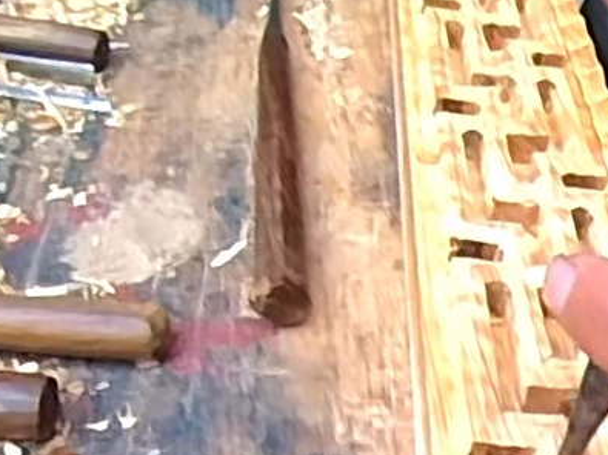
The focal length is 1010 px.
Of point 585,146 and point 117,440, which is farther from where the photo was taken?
point 585,146

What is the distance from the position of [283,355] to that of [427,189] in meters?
0.08

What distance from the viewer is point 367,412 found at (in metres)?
0.30

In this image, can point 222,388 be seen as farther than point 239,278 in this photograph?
No

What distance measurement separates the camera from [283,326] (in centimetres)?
32.5

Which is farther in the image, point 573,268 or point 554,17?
point 554,17

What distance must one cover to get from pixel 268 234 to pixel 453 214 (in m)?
0.06

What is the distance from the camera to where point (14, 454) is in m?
0.29

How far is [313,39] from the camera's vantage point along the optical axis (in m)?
0.47

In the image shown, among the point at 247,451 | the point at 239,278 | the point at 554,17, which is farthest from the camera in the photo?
the point at 554,17

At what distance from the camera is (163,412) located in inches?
11.78

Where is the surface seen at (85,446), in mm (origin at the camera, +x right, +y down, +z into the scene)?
(-61, 62, 290)

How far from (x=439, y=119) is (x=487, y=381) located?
0.13 meters

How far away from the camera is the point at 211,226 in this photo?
14.26 inches

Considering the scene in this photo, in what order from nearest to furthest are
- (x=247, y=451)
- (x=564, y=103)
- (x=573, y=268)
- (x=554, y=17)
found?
(x=573, y=268), (x=247, y=451), (x=564, y=103), (x=554, y=17)

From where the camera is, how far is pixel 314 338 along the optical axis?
32.3 cm

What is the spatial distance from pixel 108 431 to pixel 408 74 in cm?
18.8

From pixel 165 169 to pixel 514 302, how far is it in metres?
0.15

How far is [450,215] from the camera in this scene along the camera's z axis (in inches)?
13.05

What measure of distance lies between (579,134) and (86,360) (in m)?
0.19

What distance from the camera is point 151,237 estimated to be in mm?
357

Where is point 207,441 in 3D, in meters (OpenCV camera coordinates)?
(-0.027, 0.061, 0.291)

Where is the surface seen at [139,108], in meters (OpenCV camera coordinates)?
(-0.067, -0.049, 0.418)
